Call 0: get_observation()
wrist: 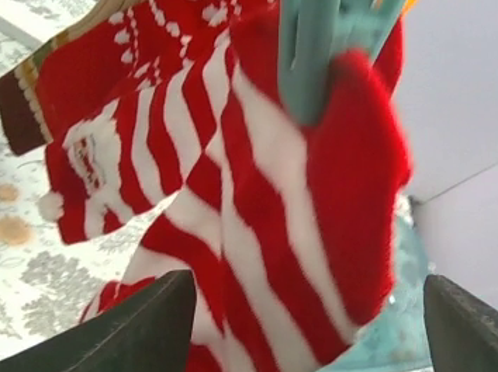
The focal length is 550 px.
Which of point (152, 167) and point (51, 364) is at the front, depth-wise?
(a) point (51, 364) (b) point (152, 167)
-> (a) point (51, 364)
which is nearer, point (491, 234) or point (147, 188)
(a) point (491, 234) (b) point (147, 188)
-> (b) point (147, 188)
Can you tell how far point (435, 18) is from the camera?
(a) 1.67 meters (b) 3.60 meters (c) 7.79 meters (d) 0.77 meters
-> (d) 0.77 meters
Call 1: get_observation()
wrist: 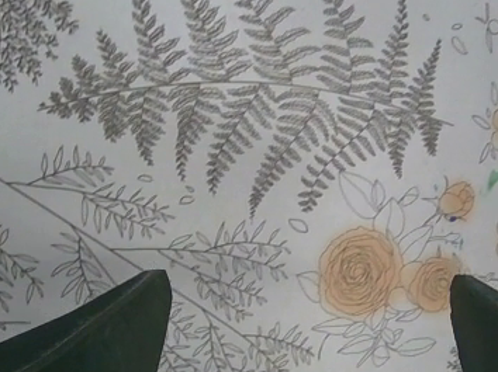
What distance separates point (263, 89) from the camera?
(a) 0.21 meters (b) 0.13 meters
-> (a) 0.21 meters
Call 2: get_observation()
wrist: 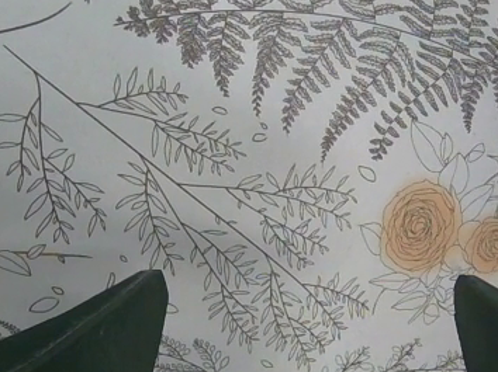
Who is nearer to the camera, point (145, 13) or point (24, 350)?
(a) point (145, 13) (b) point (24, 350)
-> (b) point (24, 350)
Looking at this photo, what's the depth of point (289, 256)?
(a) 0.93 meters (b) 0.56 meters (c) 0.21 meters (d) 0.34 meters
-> (c) 0.21 meters
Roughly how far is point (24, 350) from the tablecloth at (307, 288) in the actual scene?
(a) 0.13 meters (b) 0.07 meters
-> (a) 0.13 meters
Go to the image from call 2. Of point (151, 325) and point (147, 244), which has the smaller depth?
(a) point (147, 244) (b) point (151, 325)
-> (b) point (151, 325)
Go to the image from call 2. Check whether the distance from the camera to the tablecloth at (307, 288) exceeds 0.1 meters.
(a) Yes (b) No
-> (a) Yes
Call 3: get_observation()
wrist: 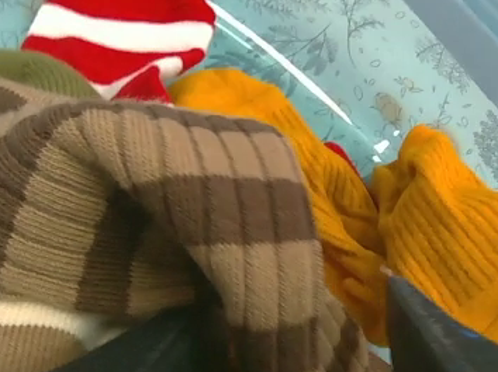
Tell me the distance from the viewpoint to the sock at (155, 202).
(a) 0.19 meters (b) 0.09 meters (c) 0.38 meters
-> (b) 0.09 meters
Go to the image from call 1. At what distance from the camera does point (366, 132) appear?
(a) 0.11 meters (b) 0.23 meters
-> (b) 0.23 meters
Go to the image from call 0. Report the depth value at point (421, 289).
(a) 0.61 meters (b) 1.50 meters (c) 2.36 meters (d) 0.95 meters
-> (d) 0.95 meters
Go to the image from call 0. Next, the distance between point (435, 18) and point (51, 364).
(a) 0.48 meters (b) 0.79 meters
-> (b) 0.79 meters
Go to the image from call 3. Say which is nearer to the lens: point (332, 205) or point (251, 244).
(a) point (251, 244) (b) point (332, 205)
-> (a) point (251, 244)
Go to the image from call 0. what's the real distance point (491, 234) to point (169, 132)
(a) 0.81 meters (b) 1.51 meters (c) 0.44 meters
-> (a) 0.81 meters
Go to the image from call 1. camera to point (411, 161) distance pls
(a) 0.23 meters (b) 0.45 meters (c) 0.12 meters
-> (a) 0.23 meters
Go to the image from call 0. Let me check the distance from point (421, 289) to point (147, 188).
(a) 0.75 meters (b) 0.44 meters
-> (a) 0.75 meters
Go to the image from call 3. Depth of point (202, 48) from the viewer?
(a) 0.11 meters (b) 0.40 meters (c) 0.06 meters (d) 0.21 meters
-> (d) 0.21 meters
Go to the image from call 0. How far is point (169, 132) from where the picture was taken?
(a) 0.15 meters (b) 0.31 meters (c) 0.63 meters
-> (b) 0.31 meters
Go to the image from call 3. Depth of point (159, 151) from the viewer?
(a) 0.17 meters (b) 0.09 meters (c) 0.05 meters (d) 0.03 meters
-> (b) 0.09 meters
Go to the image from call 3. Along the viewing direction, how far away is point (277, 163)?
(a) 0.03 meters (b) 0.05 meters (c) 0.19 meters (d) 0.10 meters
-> (d) 0.10 meters
